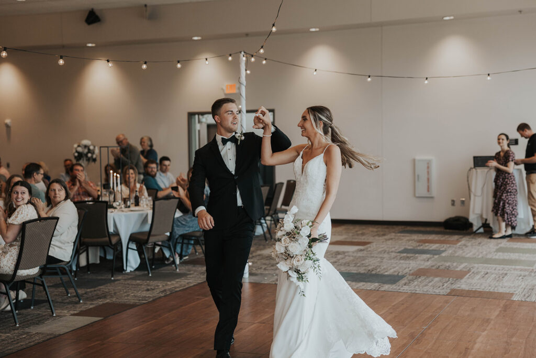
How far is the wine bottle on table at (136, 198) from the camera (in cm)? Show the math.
Edge pixels: (136, 190), (136, 206)
Actual size ≈ 22.6 cm
Size in pixels = 206 - 190 = 16 px
Focal length ≈ 590 px
Distance from the camera = focal length × actual size / size in pixels = 590 × 22.6 / 16 = 833.4 cm
